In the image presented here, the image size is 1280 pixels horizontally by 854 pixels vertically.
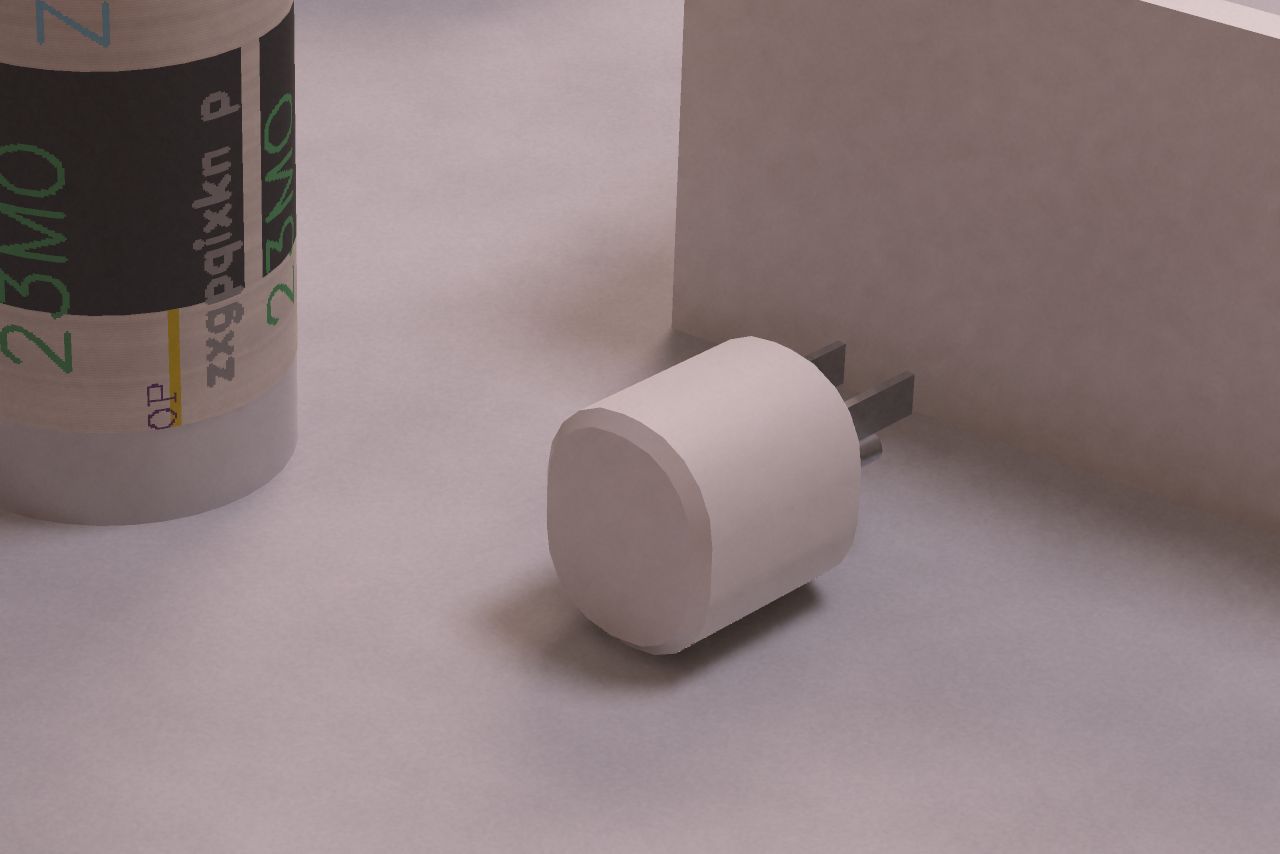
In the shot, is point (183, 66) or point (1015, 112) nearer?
point (183, 66)

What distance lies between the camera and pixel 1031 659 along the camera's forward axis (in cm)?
55.5

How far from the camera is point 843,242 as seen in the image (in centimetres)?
61.2

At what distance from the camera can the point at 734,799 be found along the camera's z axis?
0.522m

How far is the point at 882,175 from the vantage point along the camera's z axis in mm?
603

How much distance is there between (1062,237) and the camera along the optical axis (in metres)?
0.588

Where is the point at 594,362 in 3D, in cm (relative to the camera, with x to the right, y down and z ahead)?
(-0.7, -1.0, 62.7)

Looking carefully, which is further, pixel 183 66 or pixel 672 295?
pixel 672 295

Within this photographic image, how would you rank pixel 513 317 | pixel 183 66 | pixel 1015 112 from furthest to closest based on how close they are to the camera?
pixel 513 317 > pixel 1015 112 > pixel 183 66

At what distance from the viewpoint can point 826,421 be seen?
550 mm

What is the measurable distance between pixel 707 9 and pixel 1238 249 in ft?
0.299

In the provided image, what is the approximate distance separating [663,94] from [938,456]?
5.32 inches

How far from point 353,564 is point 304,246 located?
3.99 inches

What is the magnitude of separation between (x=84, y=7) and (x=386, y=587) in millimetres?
90

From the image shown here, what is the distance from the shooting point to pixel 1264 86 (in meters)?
0.559

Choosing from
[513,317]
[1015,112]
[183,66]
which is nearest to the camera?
[183,66]

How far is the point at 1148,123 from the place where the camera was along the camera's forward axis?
22.52 inches

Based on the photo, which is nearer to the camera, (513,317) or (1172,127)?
(1172,127)

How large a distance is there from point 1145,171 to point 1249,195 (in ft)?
0.053

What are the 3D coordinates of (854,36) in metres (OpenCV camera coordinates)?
(0.031, -0.057, 0.596)

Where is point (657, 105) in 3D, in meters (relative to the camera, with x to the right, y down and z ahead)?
(0.003, -0.056, 0.713)

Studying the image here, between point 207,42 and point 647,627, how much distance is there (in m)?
0.098

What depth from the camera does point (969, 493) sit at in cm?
59.4
